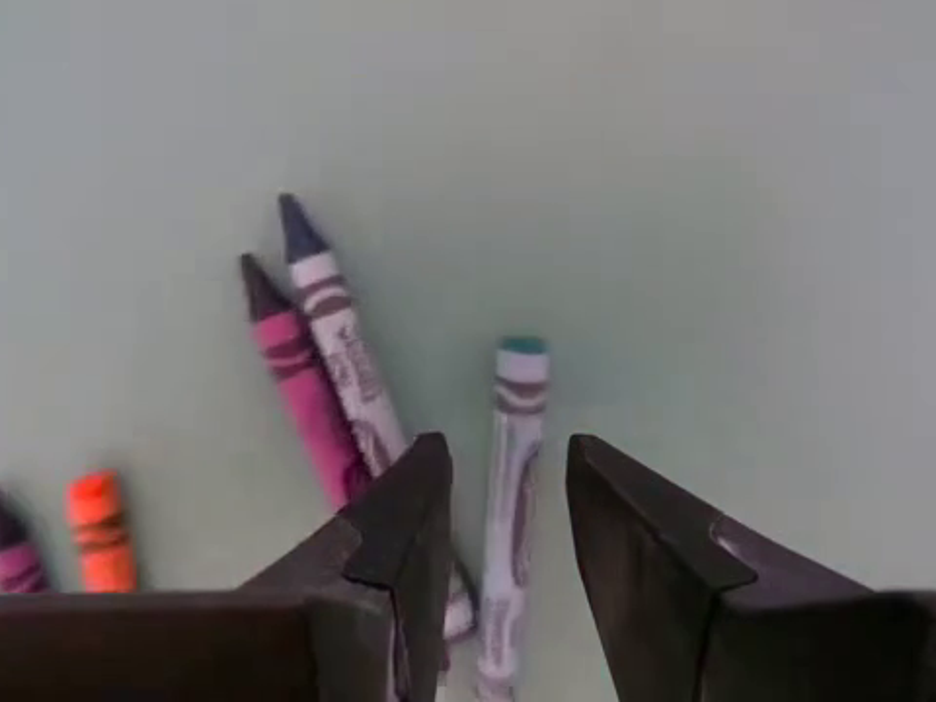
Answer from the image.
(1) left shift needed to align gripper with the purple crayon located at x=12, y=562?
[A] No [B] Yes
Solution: B
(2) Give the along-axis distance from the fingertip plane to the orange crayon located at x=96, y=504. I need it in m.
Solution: 0.005 metres.
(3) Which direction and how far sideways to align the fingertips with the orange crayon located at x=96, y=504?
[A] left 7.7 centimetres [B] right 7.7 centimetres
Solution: A
